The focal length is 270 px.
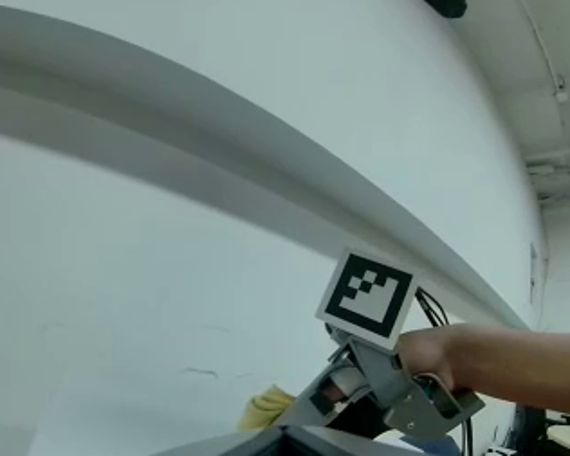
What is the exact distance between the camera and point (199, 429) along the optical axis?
0.457 meters

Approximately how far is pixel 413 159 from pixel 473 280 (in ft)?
2.444

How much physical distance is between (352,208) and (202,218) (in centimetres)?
45.5

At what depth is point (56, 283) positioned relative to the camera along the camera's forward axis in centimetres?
38.7

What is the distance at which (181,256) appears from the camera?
53.0 cm

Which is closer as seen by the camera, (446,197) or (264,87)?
(264,87)

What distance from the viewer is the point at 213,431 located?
473mm

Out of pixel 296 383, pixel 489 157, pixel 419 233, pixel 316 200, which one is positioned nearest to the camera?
pixel 296 383

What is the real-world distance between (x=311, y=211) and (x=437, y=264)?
70.1 centimetres

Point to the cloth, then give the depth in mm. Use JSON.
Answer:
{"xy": [267, 410], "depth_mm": 199}

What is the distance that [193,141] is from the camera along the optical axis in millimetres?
598

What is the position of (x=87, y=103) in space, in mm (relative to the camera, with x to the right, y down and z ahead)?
(-388, -273, 479)

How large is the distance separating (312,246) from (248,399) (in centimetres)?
42.8

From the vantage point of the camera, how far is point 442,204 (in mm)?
901

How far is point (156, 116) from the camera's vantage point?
0.557 m

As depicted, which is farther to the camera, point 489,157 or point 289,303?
point 489,157

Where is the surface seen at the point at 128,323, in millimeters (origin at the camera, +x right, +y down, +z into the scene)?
(-295, 168, 442)

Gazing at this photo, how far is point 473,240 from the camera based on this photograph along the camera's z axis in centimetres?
105.8
